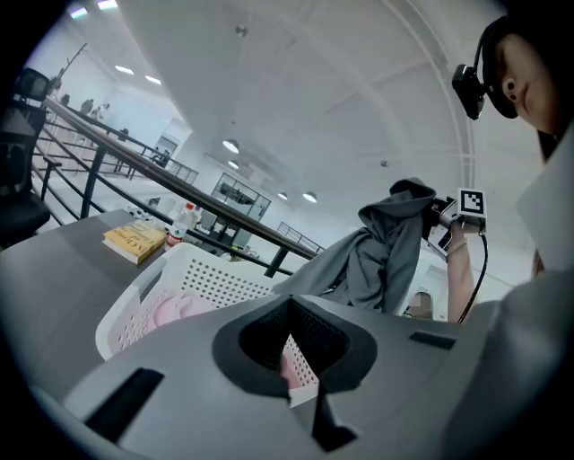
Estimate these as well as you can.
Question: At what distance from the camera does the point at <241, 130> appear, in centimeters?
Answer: Depth: 401.2 cm.

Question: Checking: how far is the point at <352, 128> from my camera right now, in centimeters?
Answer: About 244.8 cm from the camera.

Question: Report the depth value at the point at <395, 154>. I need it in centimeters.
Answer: 236.4 cm, roughly.

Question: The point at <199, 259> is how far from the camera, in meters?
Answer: Depth: 0.260 m.

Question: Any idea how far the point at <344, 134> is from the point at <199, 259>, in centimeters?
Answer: Around 365.6 cm.

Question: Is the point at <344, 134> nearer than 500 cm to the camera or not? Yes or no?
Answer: Yes.

